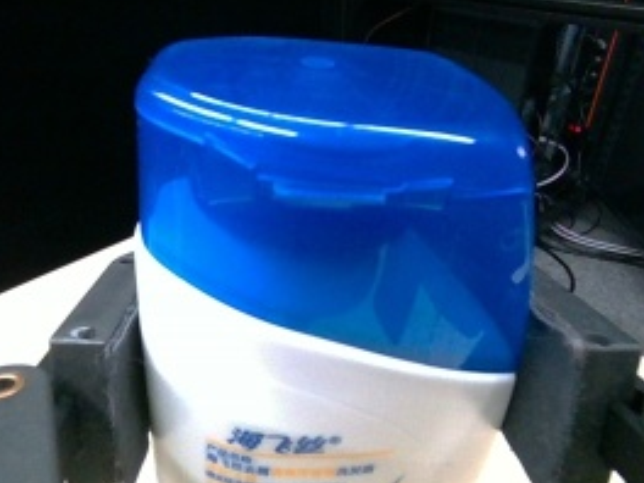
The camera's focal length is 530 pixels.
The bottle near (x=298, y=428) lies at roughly 6.8 centimetres from the camera.
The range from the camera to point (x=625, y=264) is 163.5 centimetres.
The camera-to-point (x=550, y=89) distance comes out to 153.8 centimetres.
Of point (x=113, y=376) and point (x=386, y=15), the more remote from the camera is point (x=386, y=15).
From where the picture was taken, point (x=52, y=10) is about 76.8 centimetres away.
